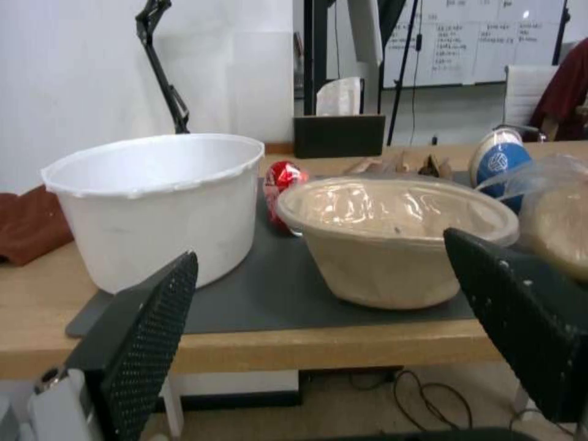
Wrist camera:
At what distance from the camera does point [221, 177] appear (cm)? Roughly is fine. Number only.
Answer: 27
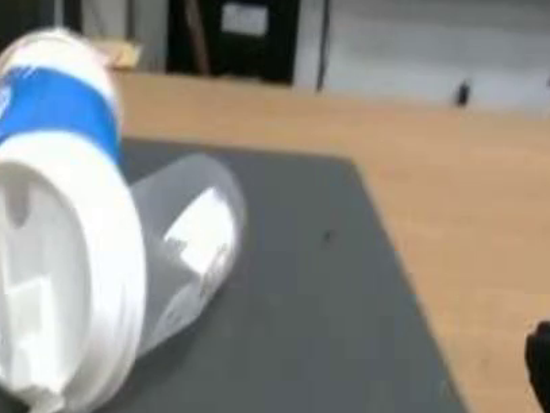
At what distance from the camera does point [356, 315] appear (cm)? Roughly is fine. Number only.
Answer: 36
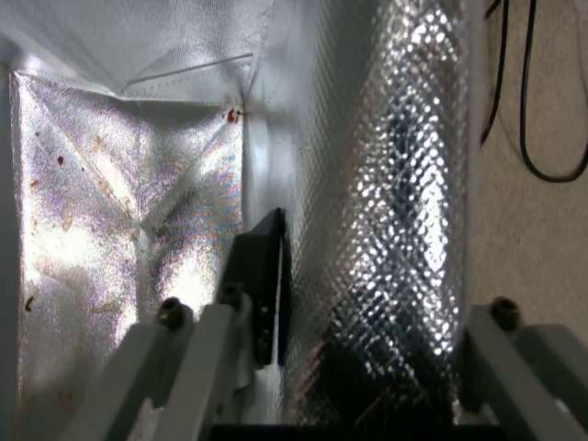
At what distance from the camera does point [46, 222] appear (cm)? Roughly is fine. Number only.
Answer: 26
